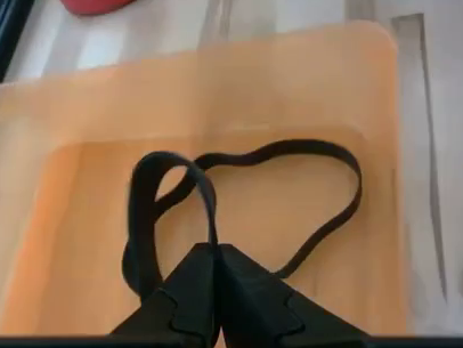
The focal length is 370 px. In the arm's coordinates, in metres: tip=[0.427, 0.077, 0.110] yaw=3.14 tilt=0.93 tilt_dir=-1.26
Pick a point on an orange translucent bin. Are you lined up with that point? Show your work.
Orange translucent bin: at (14, 273)
Going straight down, the gripper lands at: (274, 320)
Gap right in the picture ≈ -0.182 m
Gap up in the picture ≈ 0.046 m
Picture right, in the arm's axes = (cos(yaw), sin(yaw)) = (cos(3.14), sin(3.14)) = (-1.000, 0.002)
Picture up, in the arm's axes = (-sin(yaw), cos(yaw)) = (-0.002, -1.000)
Move = gap right × picture right + gap up × picture up = -0.182 × (-1.000, 0.002) + 0.046 × (-0.002, -1.000) = (0.182, -0.046) m
New position = tip + move = (0.427, 0.077) + (0.182, -0.046) = (0.609, 0.031) m
Distance to move = √(0.182² + (-0.046)²) = 0.188 m
Lined up (within 0.02 m)? 0.188 ≥ 0.02, so no
